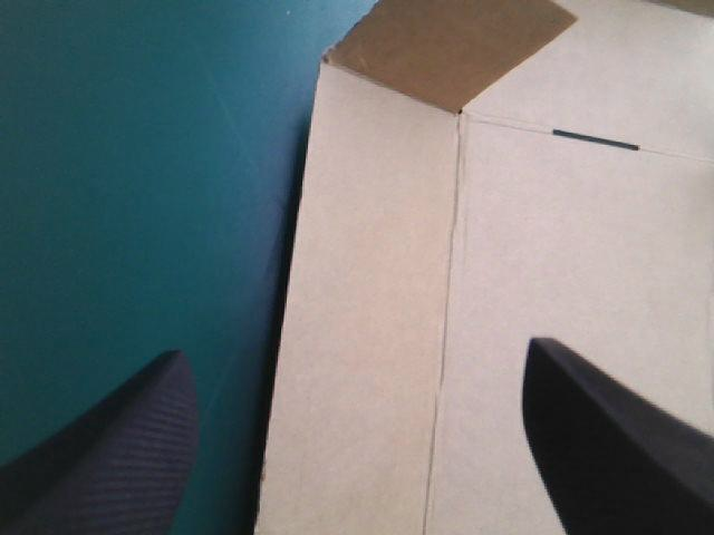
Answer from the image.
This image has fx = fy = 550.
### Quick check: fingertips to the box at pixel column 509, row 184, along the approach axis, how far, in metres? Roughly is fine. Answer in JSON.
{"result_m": 0.23}

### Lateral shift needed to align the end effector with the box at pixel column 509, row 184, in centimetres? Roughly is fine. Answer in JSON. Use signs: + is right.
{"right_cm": 10}

